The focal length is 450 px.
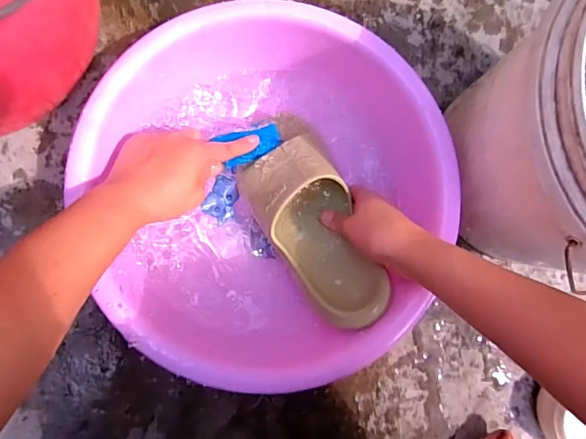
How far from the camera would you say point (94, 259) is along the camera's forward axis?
0.307 m

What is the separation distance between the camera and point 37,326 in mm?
250

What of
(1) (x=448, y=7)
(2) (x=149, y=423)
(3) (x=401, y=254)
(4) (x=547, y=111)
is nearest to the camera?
(4) (x=547, y=111)

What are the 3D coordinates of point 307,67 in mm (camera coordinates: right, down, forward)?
(15, -162, 471)

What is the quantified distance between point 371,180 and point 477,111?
0.130 m

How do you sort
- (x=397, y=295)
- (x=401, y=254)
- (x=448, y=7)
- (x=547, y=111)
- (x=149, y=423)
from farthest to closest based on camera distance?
(x=448, y=7) > (x=149, y=423) > (x=397, y=295) > (x=401, y=254) > (x=547, y=111)

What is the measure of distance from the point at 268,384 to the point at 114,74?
30.0cm

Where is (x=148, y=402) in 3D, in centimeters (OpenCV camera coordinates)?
(-15.1, 19.1, 47.6)

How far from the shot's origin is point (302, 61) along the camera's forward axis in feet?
1.531

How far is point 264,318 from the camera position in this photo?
442mm

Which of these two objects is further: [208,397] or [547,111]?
[208,397]

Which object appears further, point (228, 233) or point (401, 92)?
point (228, 233)

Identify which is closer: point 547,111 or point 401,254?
point 547,111

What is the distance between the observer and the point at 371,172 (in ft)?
1.624

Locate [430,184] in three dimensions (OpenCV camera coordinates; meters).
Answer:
(0.132, -0.034, 0.437)

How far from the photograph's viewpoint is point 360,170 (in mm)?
502

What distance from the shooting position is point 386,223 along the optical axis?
387 mm

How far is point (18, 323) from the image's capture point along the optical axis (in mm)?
244

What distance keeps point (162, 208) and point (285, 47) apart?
8.32 inches

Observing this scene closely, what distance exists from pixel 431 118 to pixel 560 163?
15.2cm

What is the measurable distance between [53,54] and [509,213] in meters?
0.410

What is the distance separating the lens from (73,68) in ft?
1.401

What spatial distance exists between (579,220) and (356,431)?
13.13 inches
